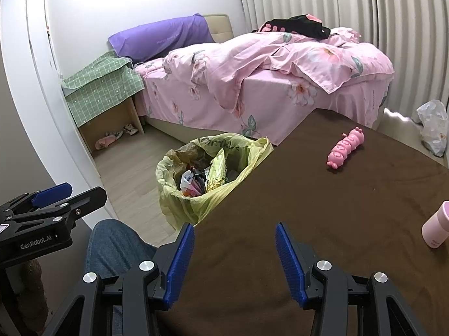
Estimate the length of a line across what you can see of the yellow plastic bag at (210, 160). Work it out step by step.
Real size ≈ 24.9 cm
Opposite edges: (161, 209), (238, 134)
Apparent size = sqrt((238 - 161)^2 + (209 - 134)^2) = 107 px
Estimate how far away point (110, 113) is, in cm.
167.8
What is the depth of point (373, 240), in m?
0.230
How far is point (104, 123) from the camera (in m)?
1.690
